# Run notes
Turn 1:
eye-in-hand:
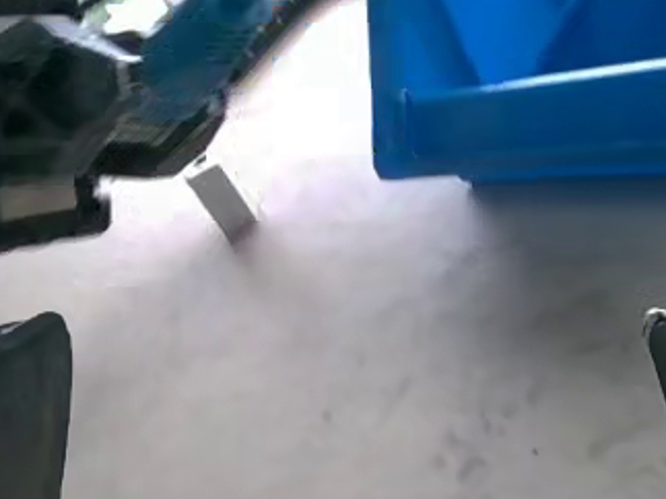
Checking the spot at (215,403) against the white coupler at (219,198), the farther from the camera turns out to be the white coupler at (219,198).
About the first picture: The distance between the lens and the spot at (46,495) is 8.7 centimetres.
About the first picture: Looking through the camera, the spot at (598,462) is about 19.0 centimetres away.
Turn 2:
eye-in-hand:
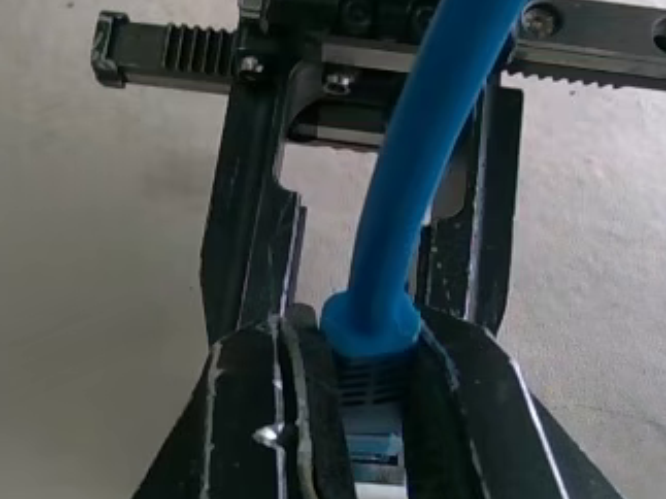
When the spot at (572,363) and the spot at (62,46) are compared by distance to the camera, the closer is the spot at (572,363).
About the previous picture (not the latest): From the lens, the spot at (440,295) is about 26.1 centimetres away.
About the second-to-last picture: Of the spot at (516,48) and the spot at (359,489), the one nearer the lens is the spot at (359,489).
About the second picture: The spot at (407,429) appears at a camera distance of 8.5 centimetres.
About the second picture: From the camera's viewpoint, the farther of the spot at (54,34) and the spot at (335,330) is the spot at (54,34).
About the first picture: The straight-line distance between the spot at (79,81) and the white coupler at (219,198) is 19.6 centimetres.
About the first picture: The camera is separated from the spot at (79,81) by 16.4 centimetres.
